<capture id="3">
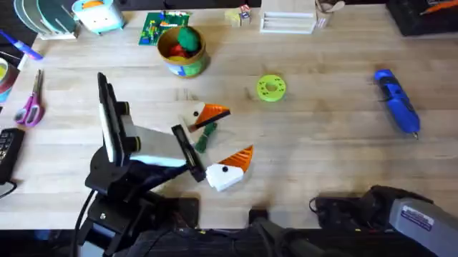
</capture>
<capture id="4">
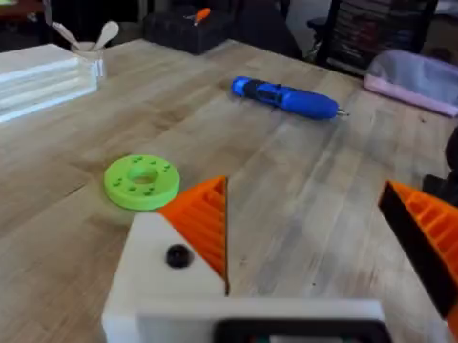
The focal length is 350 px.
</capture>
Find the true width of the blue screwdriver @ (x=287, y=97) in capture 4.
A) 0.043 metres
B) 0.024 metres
A
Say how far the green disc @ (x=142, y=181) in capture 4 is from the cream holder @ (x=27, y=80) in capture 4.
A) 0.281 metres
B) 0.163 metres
A
